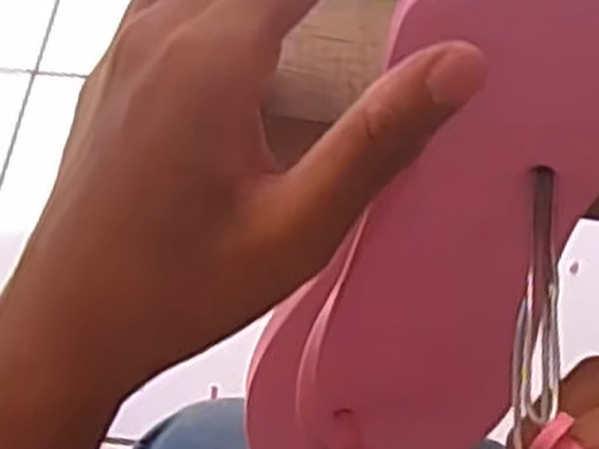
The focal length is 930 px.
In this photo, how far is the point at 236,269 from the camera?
224 millimetres

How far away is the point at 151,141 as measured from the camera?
222 millimetres

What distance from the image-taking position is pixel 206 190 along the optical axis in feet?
0.722

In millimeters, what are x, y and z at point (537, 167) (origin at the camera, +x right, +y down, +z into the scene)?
(69, -17, 277)

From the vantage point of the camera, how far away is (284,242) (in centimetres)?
22.5

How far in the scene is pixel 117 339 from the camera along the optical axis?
0.735 feet

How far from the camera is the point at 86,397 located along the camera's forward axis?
238 mm

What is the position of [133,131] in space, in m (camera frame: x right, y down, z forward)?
(-0.041, -0.023, 0.224)

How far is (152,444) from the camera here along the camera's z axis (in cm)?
52.4

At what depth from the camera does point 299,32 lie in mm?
301

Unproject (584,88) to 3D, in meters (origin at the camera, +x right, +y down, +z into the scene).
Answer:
(0.077, -0.037, 0.258)

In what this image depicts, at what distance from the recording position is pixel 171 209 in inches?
8.66
